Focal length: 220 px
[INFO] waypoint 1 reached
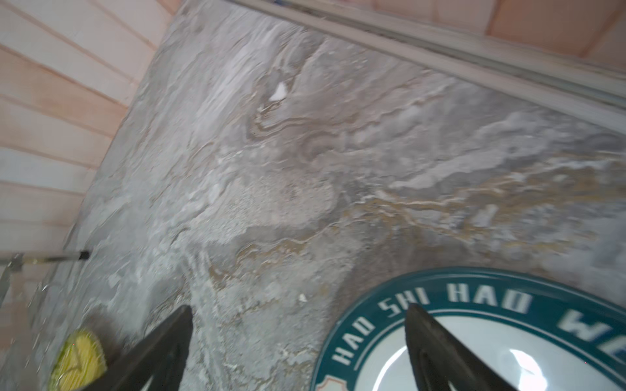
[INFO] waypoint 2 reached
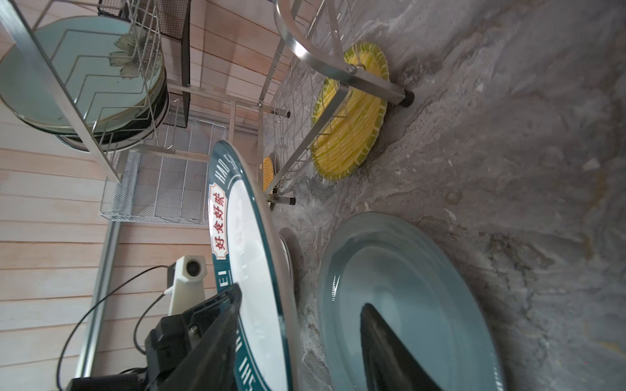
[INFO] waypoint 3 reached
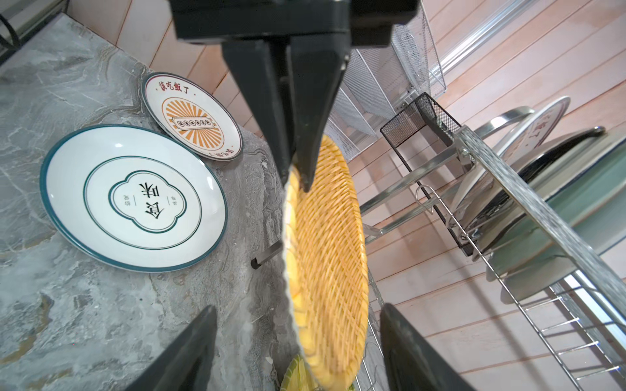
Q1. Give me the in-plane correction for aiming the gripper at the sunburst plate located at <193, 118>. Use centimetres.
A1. left: 20.4 cm; up: 1.2 cm

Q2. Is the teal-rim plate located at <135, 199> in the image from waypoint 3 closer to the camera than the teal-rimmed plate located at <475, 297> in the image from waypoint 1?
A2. no

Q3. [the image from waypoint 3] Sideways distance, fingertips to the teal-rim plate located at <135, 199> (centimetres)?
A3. left: 19.7 cm

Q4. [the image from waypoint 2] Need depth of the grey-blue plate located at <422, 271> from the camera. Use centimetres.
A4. approx. 19.1 cm

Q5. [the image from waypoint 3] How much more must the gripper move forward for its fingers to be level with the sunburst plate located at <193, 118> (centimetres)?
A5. approx. 39.7 cm

